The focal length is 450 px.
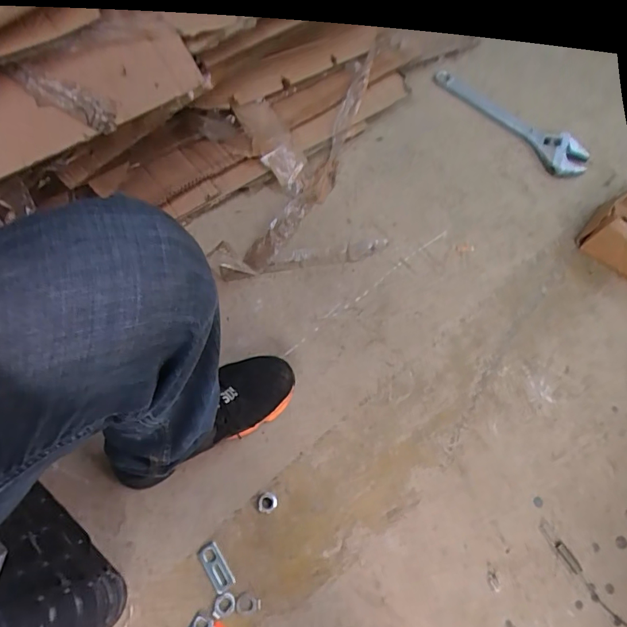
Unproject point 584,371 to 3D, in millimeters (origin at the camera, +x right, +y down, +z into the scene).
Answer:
(436, 93, 719)

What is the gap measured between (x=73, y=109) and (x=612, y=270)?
0.895 meters

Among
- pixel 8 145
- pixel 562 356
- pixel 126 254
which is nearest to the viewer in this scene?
pixel 126 254

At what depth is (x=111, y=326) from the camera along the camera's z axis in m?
0.212

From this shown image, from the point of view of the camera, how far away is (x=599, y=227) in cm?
75.7

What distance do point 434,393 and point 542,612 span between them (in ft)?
1.022

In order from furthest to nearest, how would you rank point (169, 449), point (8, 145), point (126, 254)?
point (8, 145) > point (169, 449) > point (126, 254)

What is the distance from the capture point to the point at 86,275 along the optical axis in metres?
0.210

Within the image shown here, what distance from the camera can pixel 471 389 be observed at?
0.697 m

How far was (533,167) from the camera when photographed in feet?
2.835

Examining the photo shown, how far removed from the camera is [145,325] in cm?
22.4

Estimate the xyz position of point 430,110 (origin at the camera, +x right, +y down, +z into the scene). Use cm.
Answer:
(24.3, -41.9, 92.3)

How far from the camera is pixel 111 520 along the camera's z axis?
60.4 cm

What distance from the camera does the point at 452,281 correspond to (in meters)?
0.766

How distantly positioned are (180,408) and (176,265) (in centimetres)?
23.3

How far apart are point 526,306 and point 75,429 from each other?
714 millimetres

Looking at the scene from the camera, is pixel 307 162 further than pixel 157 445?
Yes

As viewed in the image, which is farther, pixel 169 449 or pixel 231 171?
pixel 231 171

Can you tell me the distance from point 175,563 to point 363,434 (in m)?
0.306

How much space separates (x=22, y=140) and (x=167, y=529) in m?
0.541

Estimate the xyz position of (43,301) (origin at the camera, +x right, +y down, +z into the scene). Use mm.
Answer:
(-124, -5, 206)

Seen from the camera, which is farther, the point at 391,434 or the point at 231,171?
the point at 231,171

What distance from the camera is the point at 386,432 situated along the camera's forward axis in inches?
26.19
